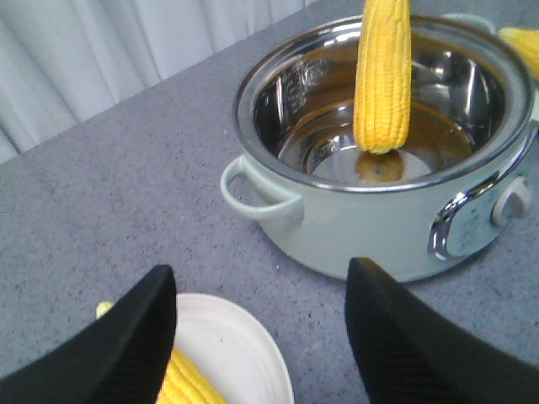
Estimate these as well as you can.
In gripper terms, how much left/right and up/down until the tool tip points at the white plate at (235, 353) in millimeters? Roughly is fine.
left 17, down 185

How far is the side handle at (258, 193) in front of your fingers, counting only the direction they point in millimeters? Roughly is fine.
217

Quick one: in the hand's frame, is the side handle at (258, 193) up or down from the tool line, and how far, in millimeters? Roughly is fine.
down 60

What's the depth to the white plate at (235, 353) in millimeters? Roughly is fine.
345

